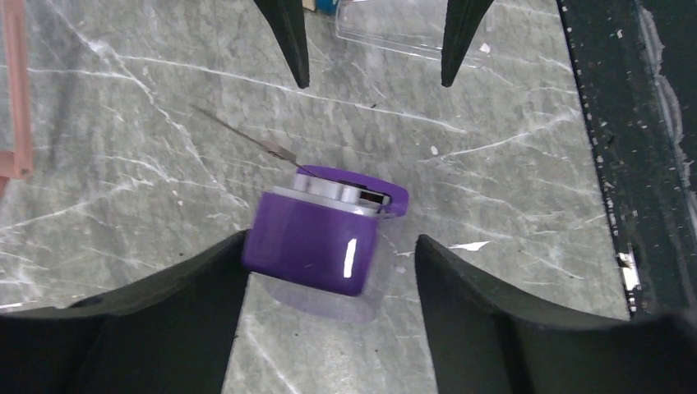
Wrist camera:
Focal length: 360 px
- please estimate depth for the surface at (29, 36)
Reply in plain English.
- Measured from the camera, the surface at (29, 36) is 34.0 cm away.
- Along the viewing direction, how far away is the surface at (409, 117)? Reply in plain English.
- Relative to the camera, the surface at (409, 117) sits at a depth of 31.4 cm.
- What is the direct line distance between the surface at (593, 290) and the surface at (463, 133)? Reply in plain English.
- The distance separating the surface at (593, 290) and the surface at (463, 133) is roughly 16.8 cm.
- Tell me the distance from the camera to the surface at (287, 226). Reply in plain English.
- The z-distance from the camera to the surface at (287, 226) is 10.8 cm.
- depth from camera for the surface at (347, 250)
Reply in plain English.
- The surface at (347, 250) lies at roughly 10.7 cm from the camera.
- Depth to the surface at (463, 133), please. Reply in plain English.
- In this image, the depth of the surface at (463, 133) is roughly 31.0 cm.
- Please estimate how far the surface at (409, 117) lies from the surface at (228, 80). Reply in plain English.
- The actual distance between the surface at (409, 117) and the surface at (228, 80) is close to 17.0 cm.
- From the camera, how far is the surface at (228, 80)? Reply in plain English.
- From the viewpoint of this photo, the surface at (228, 80) is 32.6 cm away.
